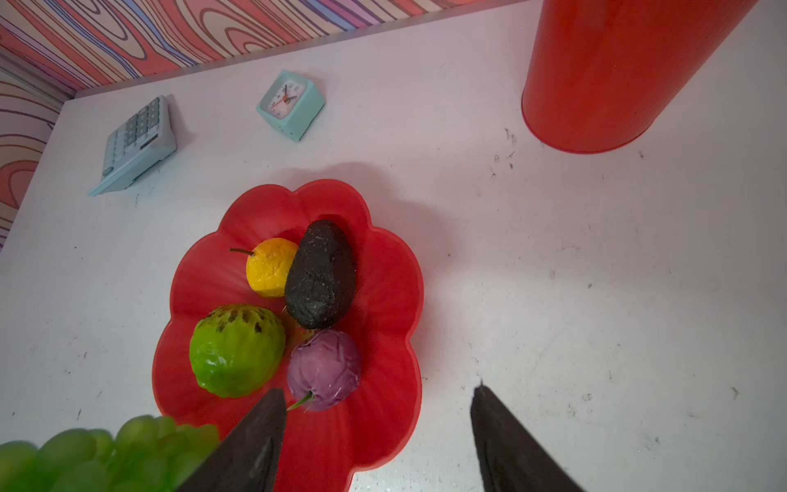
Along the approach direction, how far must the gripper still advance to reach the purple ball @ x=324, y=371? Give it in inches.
Approximately 3.1 in

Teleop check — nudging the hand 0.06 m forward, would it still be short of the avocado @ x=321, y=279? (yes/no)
Yes

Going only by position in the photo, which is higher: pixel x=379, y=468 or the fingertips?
The fingertips

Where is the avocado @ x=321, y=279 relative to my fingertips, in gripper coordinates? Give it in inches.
Left: 1.7 in, down: 1.3 in, forward: 4.8 in

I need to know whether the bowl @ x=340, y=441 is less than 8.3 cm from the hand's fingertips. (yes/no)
No

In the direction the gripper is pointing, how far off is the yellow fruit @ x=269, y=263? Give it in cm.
Approximately 14.7 cm

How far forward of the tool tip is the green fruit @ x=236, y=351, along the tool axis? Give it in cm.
Approximately 9.4 cm

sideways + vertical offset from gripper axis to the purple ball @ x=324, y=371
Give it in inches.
Left: 1.5 in, down: 3.1 in

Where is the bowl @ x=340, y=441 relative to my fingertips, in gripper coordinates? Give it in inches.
Left: 1.1 in, down: 5.3 in, forward: 2.5 in

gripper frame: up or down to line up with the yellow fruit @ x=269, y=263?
Down

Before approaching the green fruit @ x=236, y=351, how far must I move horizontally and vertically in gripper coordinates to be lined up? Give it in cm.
Left: 10.7 cm, down: 7.6 cm

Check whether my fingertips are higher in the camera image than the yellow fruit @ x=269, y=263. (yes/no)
No

